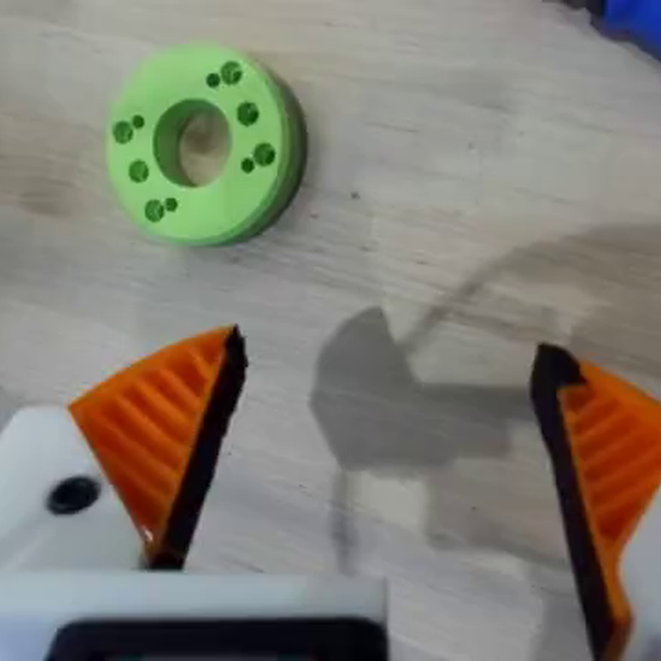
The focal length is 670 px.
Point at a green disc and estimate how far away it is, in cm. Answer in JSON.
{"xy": [201, 79], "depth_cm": 29.0}
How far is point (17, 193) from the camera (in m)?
0.34
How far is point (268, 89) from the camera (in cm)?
28.3
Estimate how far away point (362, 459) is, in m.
0.30
